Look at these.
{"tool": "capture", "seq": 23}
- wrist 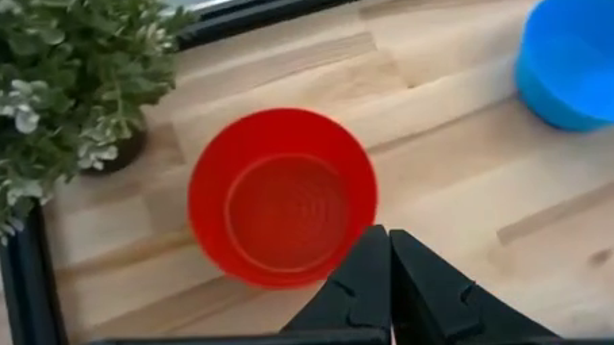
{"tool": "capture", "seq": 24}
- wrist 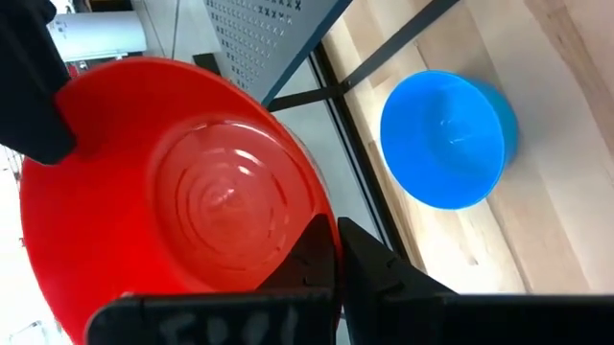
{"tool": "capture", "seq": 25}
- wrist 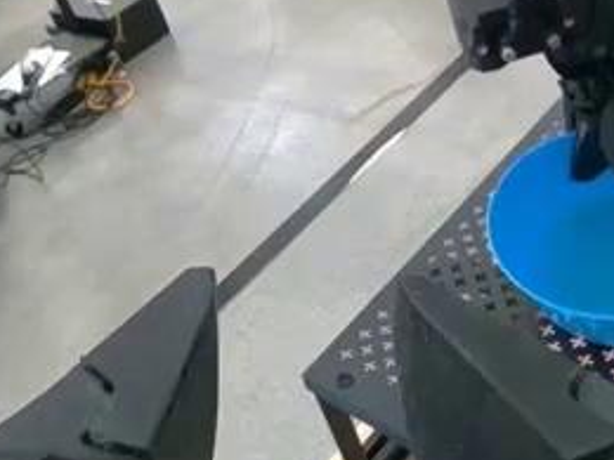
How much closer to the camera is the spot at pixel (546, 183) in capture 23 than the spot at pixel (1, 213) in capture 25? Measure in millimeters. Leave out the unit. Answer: 2253
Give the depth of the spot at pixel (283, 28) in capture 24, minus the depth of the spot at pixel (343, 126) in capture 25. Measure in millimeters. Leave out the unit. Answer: -2203
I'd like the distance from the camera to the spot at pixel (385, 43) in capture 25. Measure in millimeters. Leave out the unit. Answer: 2776
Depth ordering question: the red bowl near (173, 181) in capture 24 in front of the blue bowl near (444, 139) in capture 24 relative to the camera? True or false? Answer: True
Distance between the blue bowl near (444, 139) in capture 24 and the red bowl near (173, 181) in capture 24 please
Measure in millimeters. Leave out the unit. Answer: 253
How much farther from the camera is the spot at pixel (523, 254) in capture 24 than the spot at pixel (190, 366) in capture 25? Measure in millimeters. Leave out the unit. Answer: 193
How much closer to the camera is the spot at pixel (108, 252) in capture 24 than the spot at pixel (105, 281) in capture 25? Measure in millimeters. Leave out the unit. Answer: 2018
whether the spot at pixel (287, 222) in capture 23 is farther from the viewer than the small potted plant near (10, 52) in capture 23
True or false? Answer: True
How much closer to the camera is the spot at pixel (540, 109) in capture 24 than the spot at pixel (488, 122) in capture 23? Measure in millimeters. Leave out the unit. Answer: 115
